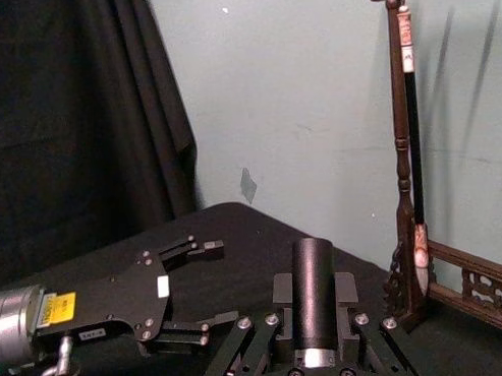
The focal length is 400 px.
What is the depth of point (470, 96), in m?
0.363
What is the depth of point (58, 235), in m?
0.834
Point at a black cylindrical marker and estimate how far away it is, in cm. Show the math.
Pixel: (316, 285)
Endpoints: (292, 303), (335, 303)
Apparent span = 335 - 292 = 43 px
Real span ~ 1.5 cm
Distance from the camera = focal length * real span / apparent span = 400 * 1.5 / 43 = 14.0 cm
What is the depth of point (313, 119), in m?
0.566
